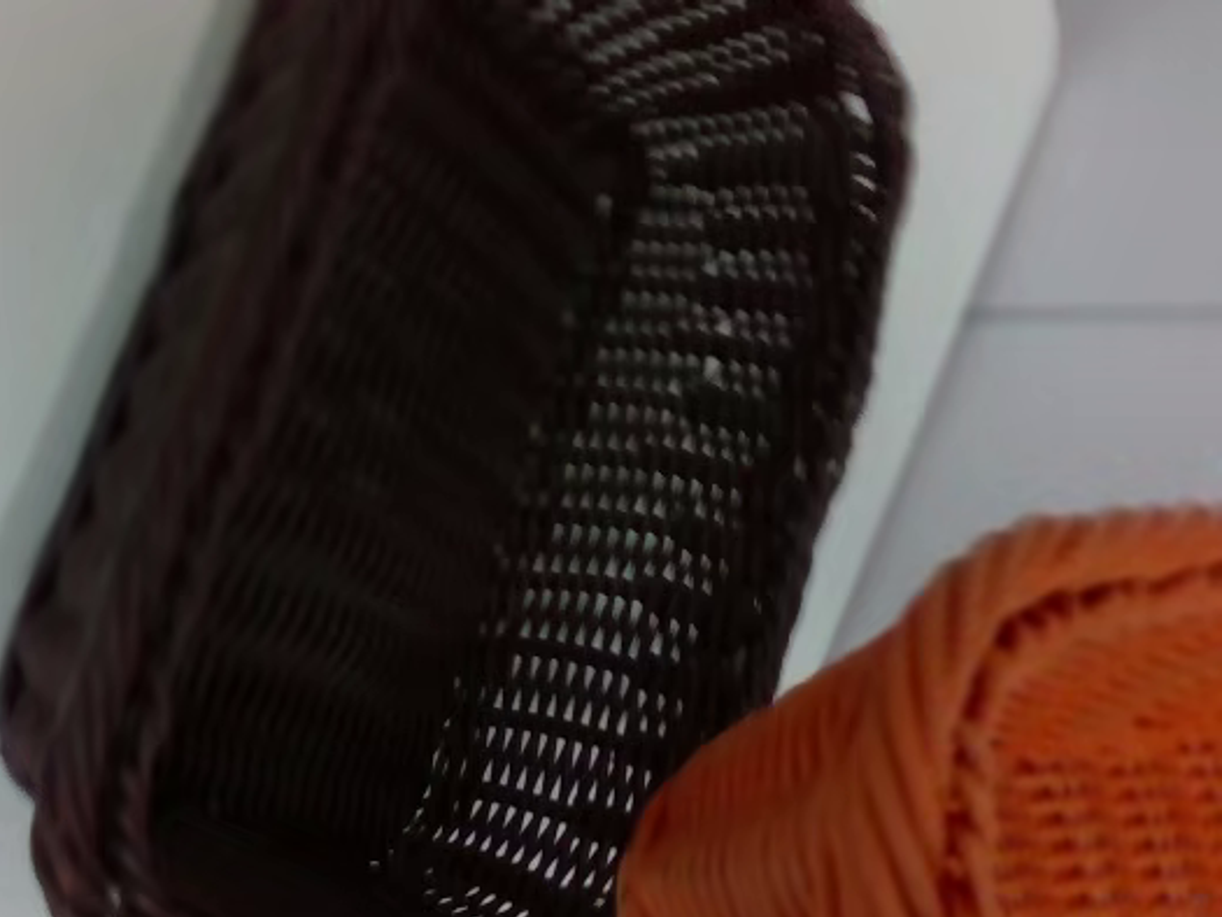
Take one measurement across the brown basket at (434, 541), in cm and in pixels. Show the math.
Real span ≈ 19.1 cm
Opposite edges: (116, 380), (800, 594)
Apparent span = √((800 - 116)² + (594 - 380)²) = 717 px
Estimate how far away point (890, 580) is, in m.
0.65
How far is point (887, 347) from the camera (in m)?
0.62
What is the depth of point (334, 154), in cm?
26.7
